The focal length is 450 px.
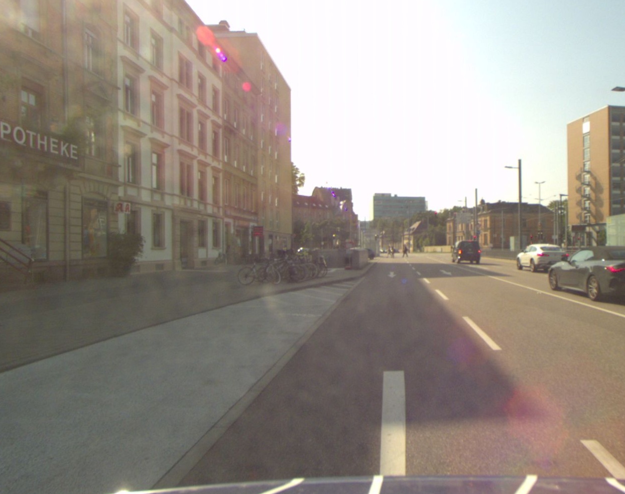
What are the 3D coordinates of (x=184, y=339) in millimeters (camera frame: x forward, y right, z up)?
(8281, -2120, -1613)

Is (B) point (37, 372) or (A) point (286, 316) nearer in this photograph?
(B) point (37, 372)

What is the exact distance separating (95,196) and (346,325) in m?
16.7

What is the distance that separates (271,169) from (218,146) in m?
15.4

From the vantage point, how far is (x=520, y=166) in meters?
37.7

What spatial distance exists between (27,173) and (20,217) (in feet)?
5.44

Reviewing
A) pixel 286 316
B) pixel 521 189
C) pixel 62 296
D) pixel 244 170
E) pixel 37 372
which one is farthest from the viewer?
pixel 244 170

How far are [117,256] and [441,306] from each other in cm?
1642

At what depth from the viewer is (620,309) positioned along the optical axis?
32.0ft

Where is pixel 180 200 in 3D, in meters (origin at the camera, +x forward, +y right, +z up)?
(29.69, -7.85, 2.89)

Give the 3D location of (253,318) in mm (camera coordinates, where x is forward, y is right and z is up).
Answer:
(10510, -1221, -1607)

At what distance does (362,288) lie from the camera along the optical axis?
17565mm

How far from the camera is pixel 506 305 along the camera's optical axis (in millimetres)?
11073

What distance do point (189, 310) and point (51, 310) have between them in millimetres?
3745

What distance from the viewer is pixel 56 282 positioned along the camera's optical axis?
19558mm

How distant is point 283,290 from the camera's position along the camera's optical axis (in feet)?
51.7

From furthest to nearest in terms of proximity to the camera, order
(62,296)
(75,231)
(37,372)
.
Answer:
(75,231) > (62,296) > (37,372)

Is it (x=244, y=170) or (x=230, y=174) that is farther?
(x=244, y=170)

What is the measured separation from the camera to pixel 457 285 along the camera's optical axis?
1739cm

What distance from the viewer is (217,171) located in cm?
3593

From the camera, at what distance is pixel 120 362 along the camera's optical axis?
274 inches

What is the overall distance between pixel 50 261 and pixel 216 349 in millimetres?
14482

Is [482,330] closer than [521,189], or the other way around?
[482,330]
